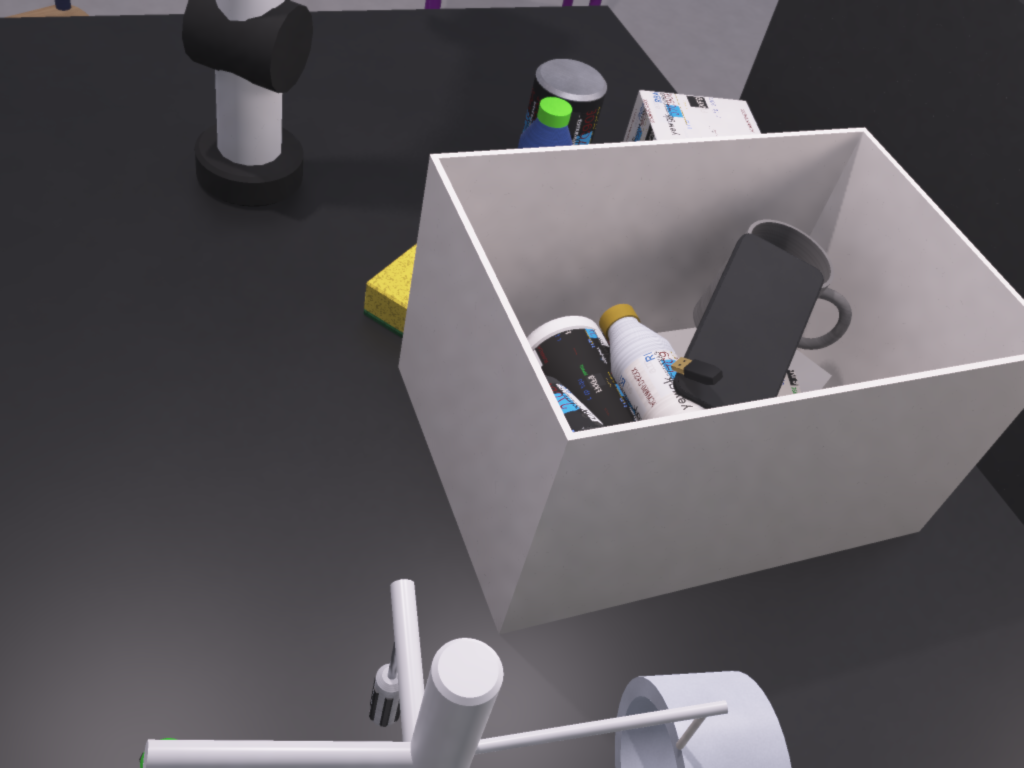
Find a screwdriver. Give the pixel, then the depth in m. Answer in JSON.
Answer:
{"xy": [385, 694], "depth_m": 0.551}

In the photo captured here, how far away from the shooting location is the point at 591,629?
0.734 m

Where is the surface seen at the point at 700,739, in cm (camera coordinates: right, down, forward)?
(8.0, 15.1, 43.3)

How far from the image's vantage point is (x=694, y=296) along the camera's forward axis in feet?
3.061

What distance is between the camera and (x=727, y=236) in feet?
2.902

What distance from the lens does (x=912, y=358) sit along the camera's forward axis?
2.714 feet

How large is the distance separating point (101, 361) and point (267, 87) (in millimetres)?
277

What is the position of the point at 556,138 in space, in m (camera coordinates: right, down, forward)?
(0.041, -0.228, 0.947)

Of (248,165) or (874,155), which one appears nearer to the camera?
(874,155)

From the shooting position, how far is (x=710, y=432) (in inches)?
23.87

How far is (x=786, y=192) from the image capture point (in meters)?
0.868

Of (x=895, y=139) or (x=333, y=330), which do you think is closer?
(x=333, y=330)

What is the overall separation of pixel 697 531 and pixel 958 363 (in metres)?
0.258

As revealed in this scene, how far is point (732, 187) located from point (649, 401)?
0.725 ft

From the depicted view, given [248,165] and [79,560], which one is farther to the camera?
[248,165]

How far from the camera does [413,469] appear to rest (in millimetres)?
801

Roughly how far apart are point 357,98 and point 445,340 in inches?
19.62

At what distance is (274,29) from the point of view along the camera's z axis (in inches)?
33.48
